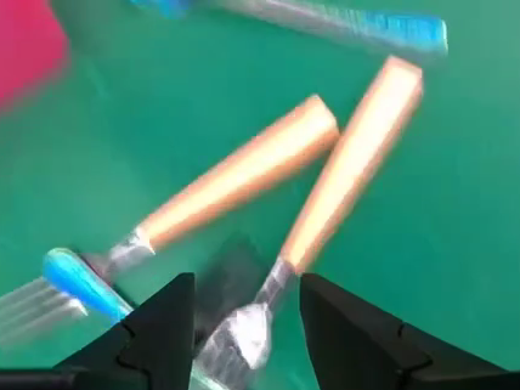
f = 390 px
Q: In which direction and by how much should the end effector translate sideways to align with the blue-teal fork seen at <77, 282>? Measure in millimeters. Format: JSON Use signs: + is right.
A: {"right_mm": -82}
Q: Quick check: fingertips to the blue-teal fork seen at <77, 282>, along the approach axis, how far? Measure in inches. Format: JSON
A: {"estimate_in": 3.5}
